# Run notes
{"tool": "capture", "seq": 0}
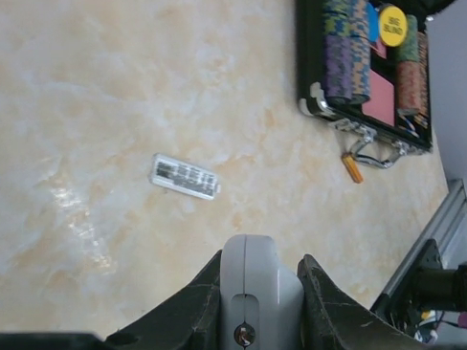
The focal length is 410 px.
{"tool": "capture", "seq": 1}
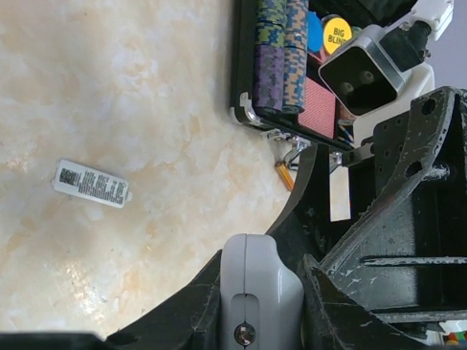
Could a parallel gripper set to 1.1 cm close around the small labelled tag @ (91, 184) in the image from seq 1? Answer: No
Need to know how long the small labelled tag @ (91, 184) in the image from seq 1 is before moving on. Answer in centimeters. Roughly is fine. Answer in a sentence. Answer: Measured end to end, the small labelled tag @ (91, 184) in the image from seq 1 is approximately 6 cm.
